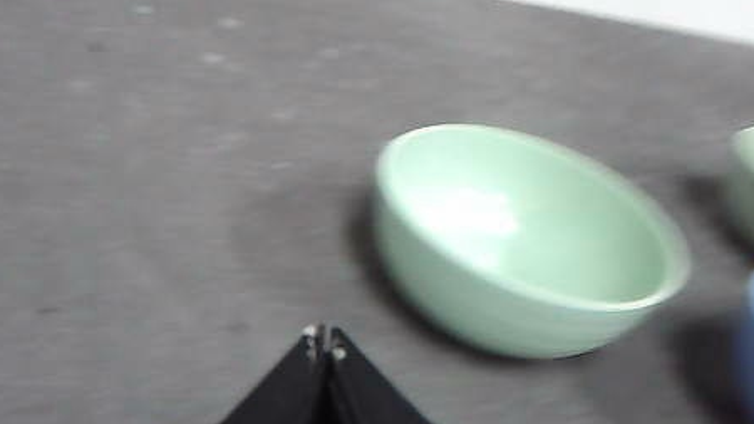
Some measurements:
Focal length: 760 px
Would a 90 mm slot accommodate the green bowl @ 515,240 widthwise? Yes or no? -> No.
